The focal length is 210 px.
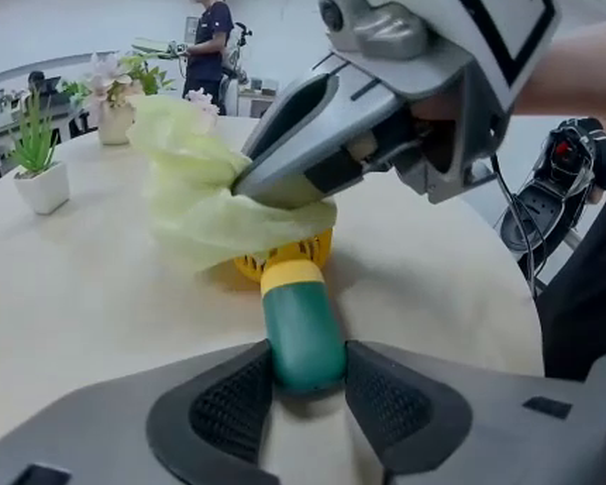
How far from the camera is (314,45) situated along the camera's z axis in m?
2.481

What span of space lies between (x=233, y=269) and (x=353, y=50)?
16.0 centimetres

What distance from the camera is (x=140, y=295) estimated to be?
12.3cm

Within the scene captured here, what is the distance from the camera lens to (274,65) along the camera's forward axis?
3.014 metres

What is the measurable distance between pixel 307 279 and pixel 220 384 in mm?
69

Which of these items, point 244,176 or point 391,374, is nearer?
point 391,374

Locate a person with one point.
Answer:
(206,16)

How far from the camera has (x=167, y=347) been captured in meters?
0.103

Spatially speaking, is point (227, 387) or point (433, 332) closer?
point (227, 387)

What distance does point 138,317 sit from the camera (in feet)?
0.365

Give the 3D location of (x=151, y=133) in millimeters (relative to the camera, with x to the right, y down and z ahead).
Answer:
(-80, -57, 92)

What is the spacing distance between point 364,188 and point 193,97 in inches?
17.40

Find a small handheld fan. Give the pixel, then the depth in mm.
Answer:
[302, 330], 106 mm

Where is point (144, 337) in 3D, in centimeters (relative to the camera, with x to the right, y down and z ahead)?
(-9.3, 5.6, 10.3)

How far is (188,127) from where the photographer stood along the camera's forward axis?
100mm

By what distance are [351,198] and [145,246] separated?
0.260 metres

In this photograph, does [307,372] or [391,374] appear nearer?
[391,374]

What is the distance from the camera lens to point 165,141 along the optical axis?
0.307ft

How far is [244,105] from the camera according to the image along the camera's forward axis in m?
3.425
